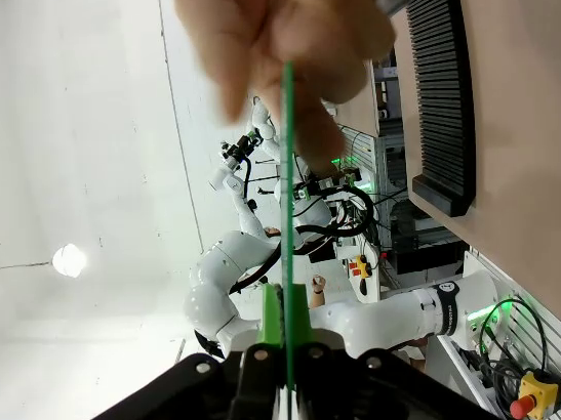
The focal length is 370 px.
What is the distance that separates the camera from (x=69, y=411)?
3205 millimetres

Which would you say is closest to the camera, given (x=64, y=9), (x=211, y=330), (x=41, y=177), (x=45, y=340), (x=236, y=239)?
(x=211, y=330)

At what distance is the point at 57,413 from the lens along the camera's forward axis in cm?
315.4

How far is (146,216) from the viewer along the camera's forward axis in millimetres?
5347

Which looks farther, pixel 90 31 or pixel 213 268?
pixel 90 31

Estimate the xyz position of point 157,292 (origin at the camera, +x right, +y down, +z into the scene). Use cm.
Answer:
(-189.0, 127.8, 538.9)

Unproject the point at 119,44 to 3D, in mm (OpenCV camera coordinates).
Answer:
(-2203, -2270, 4385)

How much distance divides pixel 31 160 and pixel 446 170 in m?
5.846

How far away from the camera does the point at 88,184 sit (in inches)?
197.70

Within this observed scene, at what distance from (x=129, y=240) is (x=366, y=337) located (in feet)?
17.459

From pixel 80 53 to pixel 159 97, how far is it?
1.369m

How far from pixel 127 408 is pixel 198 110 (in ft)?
16.915

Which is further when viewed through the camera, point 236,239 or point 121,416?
point 236,239

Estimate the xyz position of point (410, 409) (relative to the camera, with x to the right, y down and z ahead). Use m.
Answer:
(0.037, 0.056, 0.089)

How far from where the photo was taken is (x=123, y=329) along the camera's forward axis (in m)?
4.579

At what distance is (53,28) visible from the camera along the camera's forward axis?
13.473 feet

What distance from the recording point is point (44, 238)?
203.10 inches

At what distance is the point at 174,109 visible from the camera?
190.66 inches

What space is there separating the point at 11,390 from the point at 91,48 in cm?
474.3

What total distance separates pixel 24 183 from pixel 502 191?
614.7 cm

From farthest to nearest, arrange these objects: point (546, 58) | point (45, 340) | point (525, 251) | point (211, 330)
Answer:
1. point (45, 340)
2. point (211, 330)
3. point (525, 251)
4. point (546, 58)

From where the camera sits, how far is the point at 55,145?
4734 millimetres

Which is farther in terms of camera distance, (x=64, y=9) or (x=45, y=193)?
(x=45, y=193)
